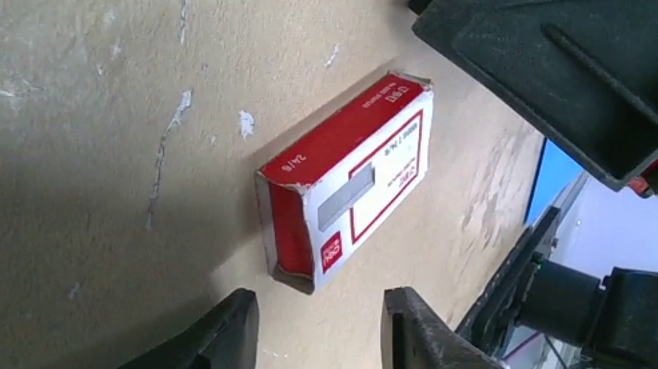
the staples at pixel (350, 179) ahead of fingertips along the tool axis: 0.03 metres
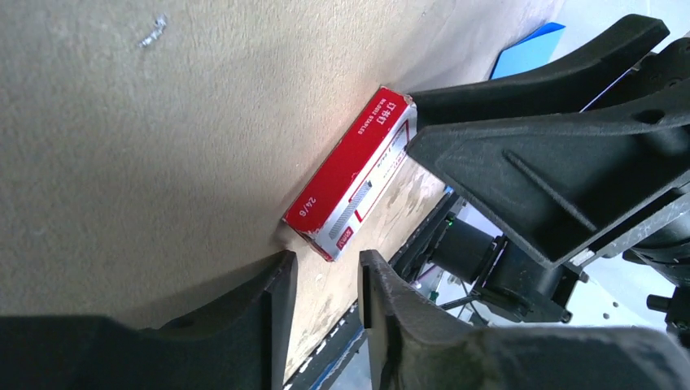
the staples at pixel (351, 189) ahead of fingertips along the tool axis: 0.01 metres
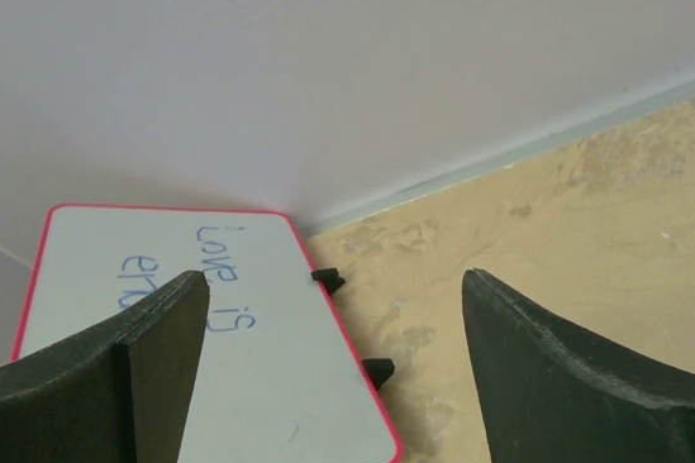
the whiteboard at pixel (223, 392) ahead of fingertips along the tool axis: 0.09 metres
